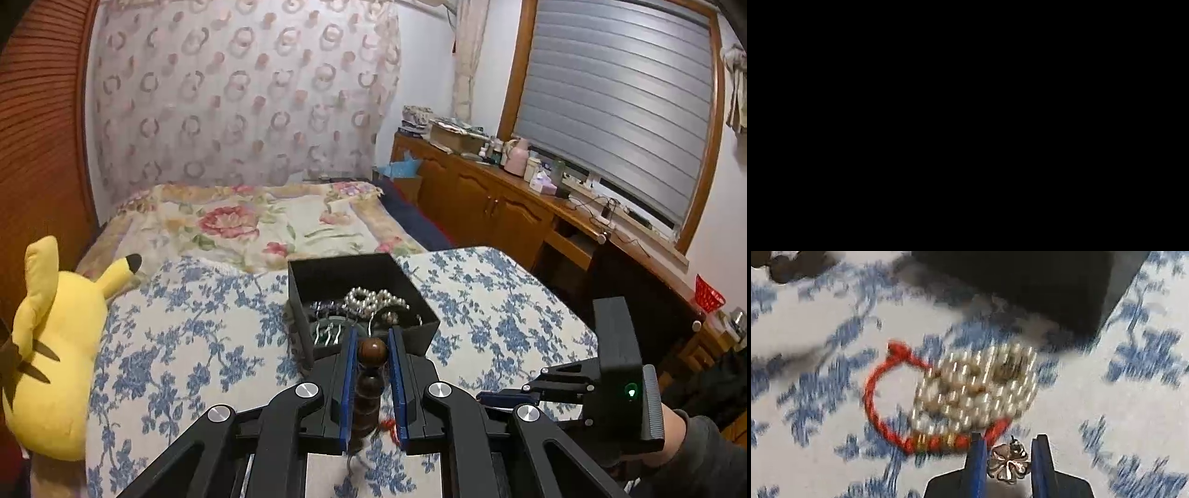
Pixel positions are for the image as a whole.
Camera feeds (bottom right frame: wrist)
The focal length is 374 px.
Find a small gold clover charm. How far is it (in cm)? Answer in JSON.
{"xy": [1008, 463], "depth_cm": 13.2}
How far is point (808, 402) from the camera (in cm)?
16.3
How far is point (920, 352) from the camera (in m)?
0.184
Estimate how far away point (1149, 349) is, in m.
0.186
